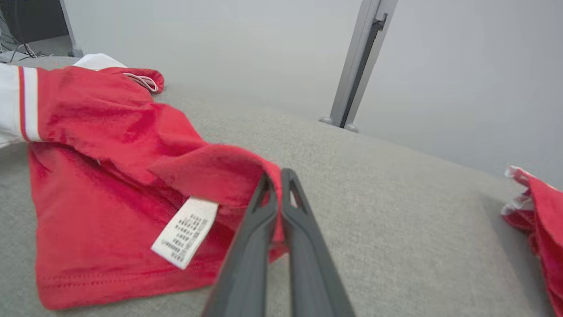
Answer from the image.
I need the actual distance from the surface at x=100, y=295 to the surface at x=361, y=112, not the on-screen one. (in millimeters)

624 mm.

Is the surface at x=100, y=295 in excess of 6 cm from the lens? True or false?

True.

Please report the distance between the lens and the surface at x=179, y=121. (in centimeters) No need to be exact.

22 cm.

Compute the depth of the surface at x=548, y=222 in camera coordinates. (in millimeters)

181 mm.

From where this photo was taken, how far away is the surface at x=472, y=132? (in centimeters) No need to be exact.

56 cm.

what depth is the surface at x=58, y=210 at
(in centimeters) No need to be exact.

16 cm.

